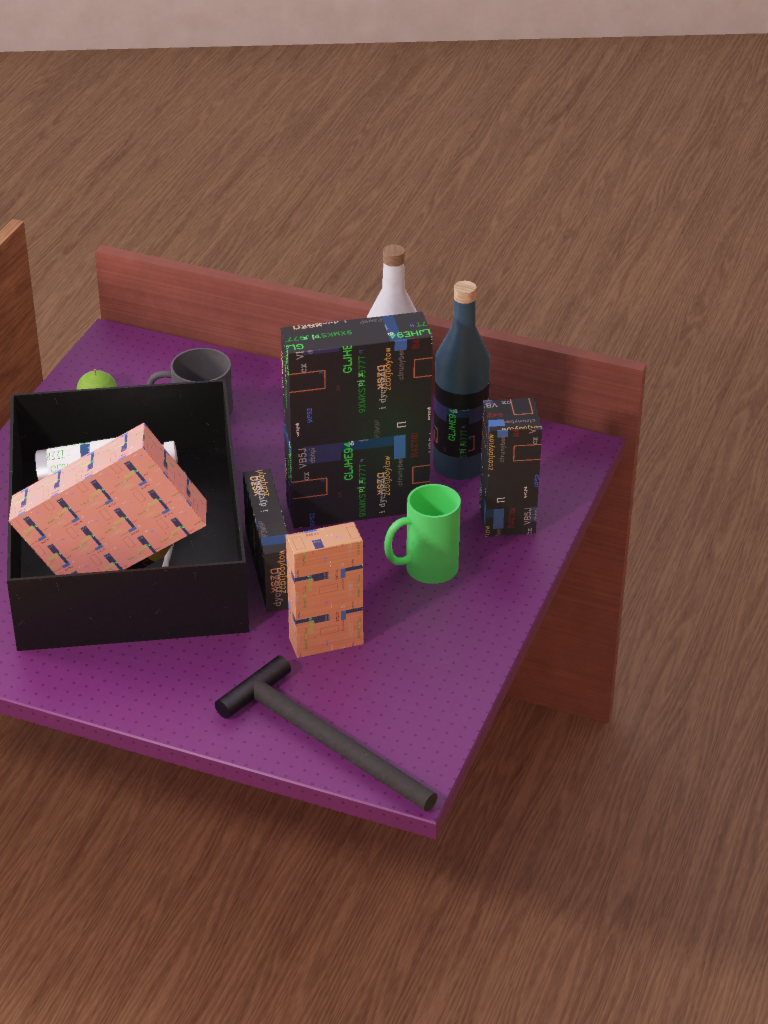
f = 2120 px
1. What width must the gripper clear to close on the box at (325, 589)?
approx. 0.09 meters
